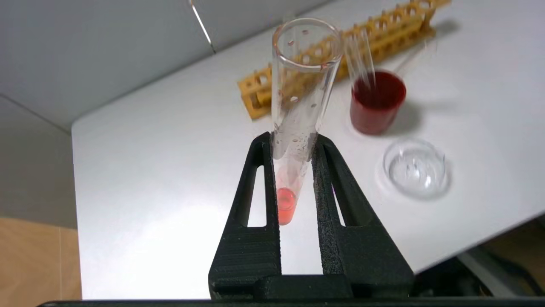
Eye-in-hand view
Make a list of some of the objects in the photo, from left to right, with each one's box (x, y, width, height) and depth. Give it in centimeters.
- wooden test tube rack: [238, 0, 212, 119], 49.9 cm
- red plastic cup: [350, 71, 56, 64], 41.6 cm
- clear glass petri dish: [383, 138, 62, 59], 45.9 cm

